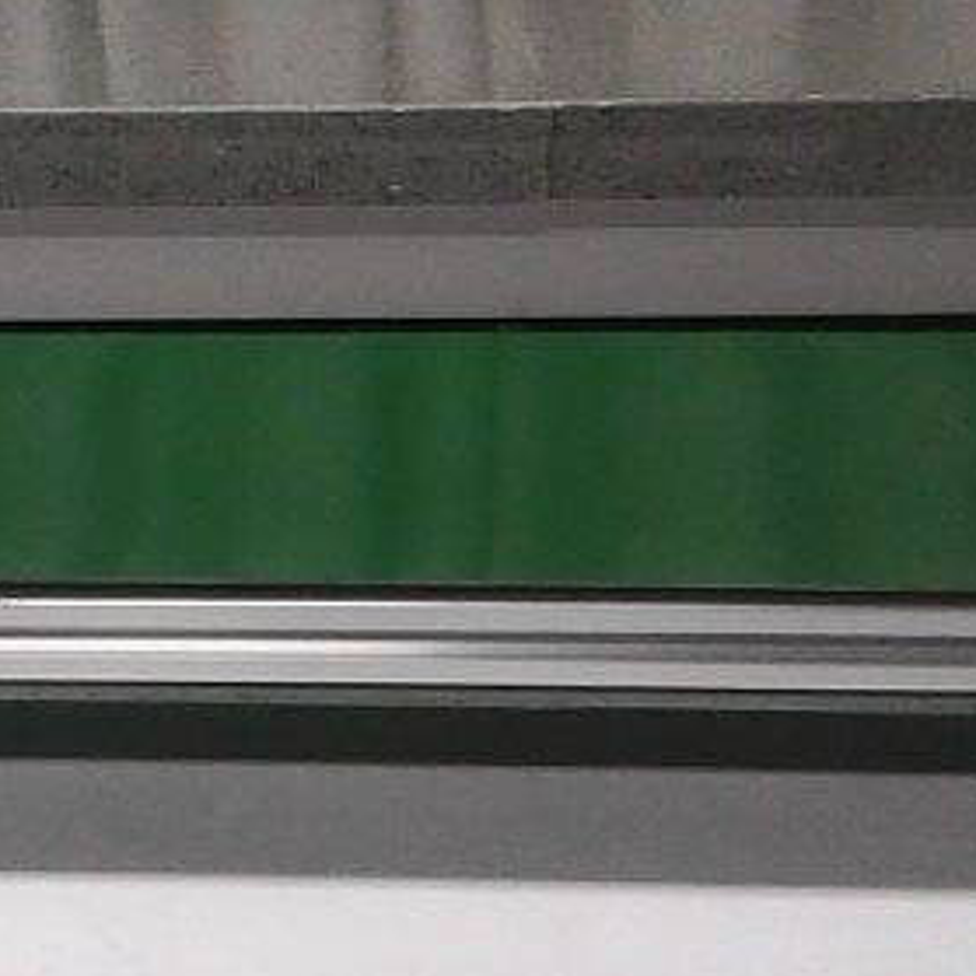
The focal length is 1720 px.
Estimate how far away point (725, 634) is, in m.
0.357
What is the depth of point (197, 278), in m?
0.695
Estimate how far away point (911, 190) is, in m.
0.657
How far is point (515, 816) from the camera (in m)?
0.395
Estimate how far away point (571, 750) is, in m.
0.419
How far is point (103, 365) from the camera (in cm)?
47.5
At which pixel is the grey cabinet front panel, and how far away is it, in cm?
(631, 264), 67.9 cm
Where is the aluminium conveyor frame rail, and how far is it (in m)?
(540, 645), 0.360 m
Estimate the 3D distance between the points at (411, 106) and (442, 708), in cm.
29.0
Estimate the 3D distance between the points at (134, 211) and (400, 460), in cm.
30.1
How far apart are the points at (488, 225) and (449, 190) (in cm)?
2.6
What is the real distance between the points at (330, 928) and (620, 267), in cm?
38.6
